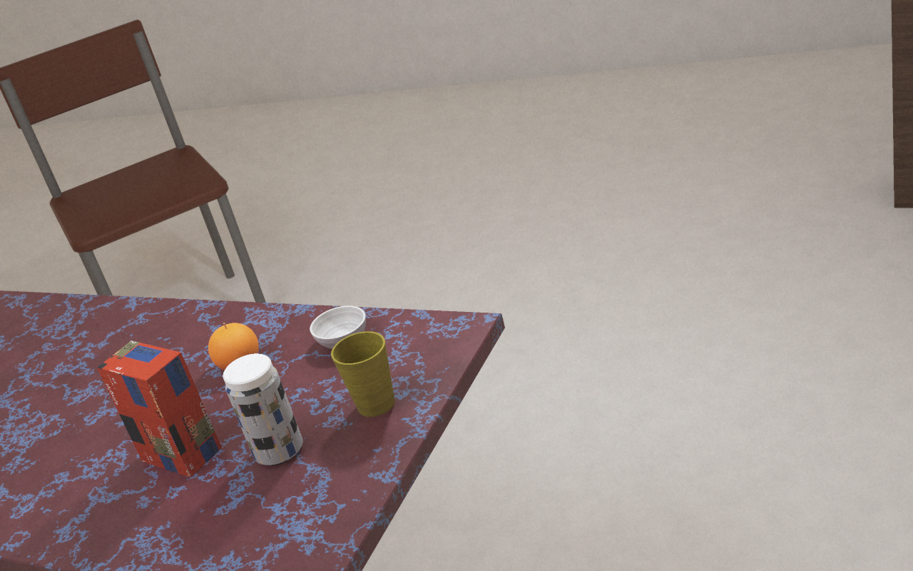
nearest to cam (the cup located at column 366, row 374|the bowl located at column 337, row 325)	the cup
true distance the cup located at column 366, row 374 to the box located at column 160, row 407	0.9 feet
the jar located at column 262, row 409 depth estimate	4.6 feet
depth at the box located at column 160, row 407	4.6 feet
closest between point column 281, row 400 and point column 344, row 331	point column 281, row 400
